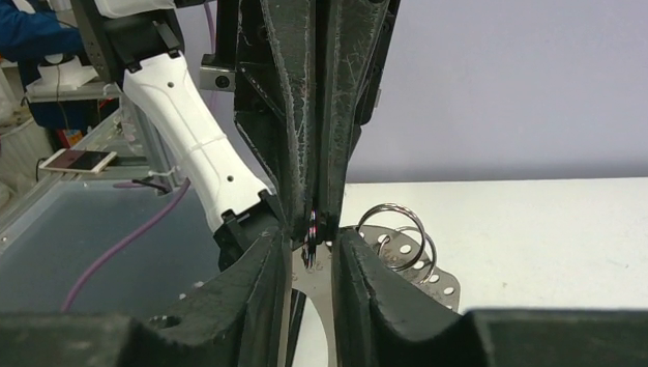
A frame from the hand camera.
Operator: Report the depth value at the spot at <612, 160>. (Unit: inches) A rough figure will do. Just the number.
Robot: 28
Operator: How far does the camera sit from the spot at <294, 48>? (Unit: inches) A rough figure will do. Just the number.
Robot: 5
Operator: For this image, determine the depth of the spot at <462, 6>. (Unit: inches) A rough figure will do. Just the number.
Robot: 24
Operator: Report the depth value at the spot at <502, 236>. (Unit: inches) A rough figure will do. Just the number.
Robot: 24
Operator: So how far away from us is the spot at <591, 145> in this picture? (Unit: inches) A rough figure will do. Just the number.
Robot: 28
